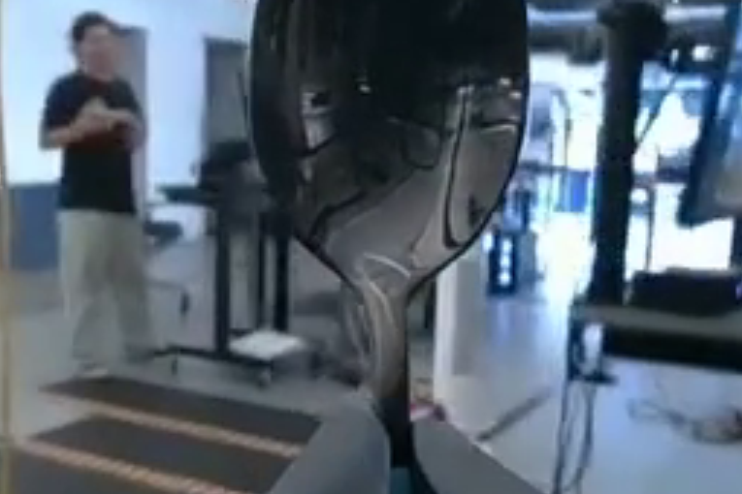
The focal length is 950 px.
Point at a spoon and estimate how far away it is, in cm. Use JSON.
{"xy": [385, 91], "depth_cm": 10.5}
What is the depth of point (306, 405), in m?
3.873
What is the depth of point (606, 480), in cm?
309.2
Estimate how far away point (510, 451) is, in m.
3.318
